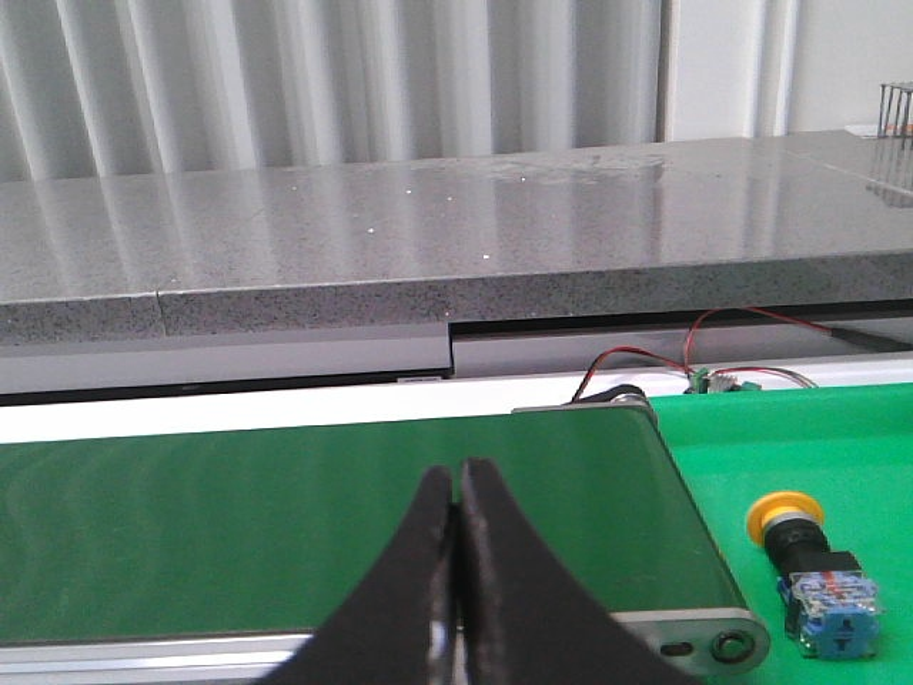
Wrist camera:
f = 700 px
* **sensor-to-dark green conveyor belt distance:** 12.6 in
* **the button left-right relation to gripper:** right
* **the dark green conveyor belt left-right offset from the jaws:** left by 3.1 in
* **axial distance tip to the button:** 6.7 in
